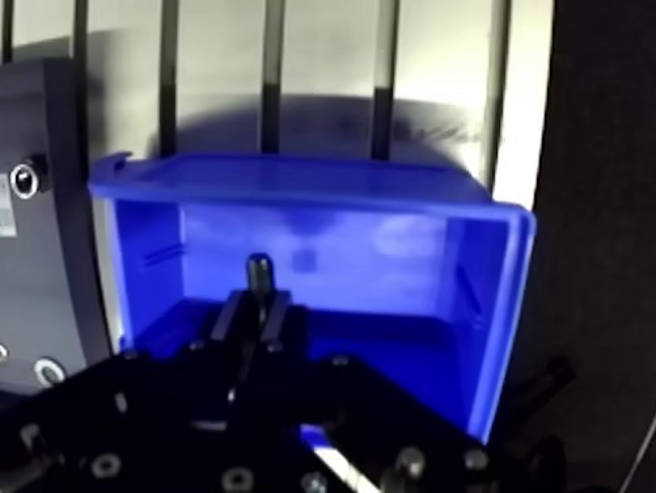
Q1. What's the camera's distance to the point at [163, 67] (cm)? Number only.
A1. 22.0

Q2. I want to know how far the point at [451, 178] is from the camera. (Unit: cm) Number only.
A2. 19.8

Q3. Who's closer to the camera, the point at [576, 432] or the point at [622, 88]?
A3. point at [622, 88]

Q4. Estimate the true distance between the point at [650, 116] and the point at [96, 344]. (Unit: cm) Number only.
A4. 131.0

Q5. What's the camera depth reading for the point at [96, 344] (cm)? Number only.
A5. 25.0

